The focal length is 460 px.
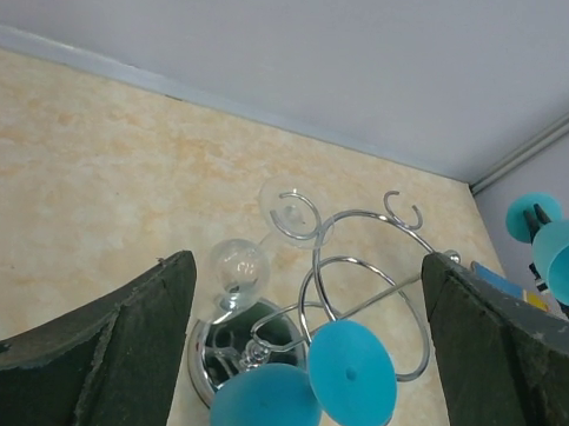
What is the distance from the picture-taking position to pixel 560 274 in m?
0.471

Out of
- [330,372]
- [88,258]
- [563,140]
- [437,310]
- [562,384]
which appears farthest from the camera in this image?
[563,140]

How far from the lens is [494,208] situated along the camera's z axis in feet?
3.456

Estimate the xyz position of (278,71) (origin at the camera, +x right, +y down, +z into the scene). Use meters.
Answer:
(-0.009, -0.222, 0.717)

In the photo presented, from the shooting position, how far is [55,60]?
623mm

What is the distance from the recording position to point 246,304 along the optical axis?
445 millimetres

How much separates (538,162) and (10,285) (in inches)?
38.84

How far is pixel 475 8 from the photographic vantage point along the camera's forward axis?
0.659 metres

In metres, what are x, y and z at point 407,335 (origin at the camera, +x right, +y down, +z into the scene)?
(0.188, 0.188, 0.698)

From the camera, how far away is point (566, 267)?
0.469 m

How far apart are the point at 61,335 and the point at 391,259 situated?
2.376ft

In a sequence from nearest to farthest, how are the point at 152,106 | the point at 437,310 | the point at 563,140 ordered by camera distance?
the point at 437,310
the point at 152,106
the point at 563,140

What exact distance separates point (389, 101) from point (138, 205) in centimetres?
47.4

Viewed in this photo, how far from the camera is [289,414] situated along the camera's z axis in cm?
35.4

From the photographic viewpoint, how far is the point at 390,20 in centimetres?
66.1

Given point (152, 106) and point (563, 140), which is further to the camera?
point (563, 140)

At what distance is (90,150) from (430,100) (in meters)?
0.574

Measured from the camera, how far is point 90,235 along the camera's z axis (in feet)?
1.714

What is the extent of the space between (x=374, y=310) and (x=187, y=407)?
0.318 meters

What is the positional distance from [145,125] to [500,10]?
1.801 feet

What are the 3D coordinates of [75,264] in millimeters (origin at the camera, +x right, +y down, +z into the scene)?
(-221, 54, 499)

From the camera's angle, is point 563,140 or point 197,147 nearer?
point 197,147

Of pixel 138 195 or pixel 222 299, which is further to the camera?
pixel 138 195
